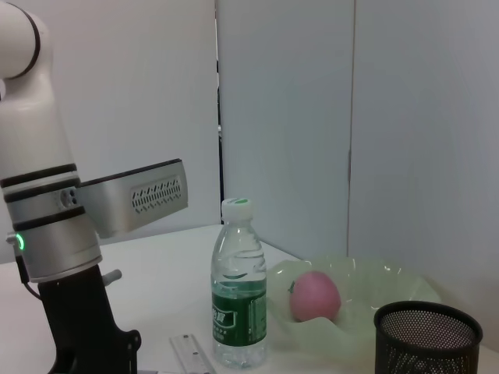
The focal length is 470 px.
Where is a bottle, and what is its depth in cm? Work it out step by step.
Pixel: (238, 260)
Endpoints: (211, 283), (266, 283)
Apparent size = 266 - 211 = 55 px
True size: about 5.8 cm
Distance from the camera = focal length * true size / apparent size = 470 * 5.8 / 55 = 49.6 cm
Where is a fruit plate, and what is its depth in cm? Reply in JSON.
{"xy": [369, 284], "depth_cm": 64.7}
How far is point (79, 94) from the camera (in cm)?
87.0
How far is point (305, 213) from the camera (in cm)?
79.9
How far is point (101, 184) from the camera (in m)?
0.357
